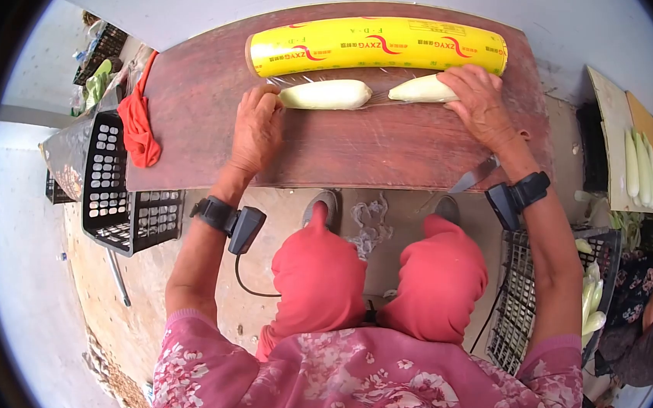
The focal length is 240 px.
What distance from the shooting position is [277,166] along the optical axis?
0.386 m

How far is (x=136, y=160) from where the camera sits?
413 mm

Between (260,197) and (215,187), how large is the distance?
1.323 feet

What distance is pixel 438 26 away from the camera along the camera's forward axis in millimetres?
247

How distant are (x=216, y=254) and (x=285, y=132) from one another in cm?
22.8

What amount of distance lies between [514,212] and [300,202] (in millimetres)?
545

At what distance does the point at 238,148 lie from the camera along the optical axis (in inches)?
12.33

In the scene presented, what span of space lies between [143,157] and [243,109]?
12.13 inches

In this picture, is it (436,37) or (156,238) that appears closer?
(436,37)

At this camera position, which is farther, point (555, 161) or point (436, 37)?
point (555, 161)

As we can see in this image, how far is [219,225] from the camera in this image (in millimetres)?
302

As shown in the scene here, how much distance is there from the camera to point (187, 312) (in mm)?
217

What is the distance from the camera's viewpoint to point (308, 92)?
1.087 feet

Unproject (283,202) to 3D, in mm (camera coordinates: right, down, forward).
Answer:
(-128, -5, 696)

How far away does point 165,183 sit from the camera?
1.420ft

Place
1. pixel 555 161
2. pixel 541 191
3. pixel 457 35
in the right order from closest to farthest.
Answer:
pixel 541 191 < pixel 457 35 < pixel 555 161

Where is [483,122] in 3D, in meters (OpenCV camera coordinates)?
(0.210, -0.114, 0.256)

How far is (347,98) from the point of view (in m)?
0.320

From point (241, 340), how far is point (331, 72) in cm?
88.9

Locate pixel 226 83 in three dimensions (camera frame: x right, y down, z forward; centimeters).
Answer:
(-20.4, -24.2, 40.1)

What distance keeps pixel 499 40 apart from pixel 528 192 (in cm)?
24.6

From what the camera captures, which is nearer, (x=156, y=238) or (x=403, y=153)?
(x=403, y=153)

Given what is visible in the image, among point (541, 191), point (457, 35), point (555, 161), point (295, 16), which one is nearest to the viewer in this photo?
point (541, 191)
